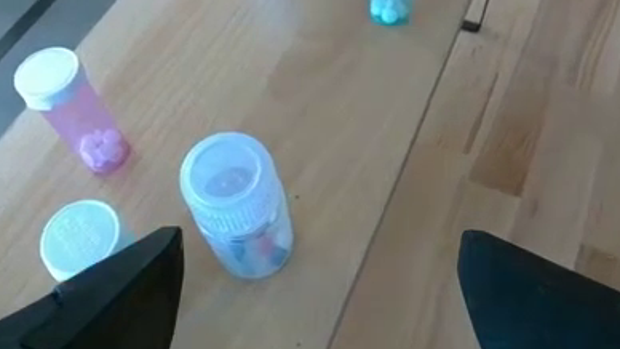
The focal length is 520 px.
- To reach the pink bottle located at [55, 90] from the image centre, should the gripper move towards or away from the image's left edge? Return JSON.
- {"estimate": "towards"}
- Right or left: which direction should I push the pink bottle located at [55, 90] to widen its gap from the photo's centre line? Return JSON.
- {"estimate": "left"}
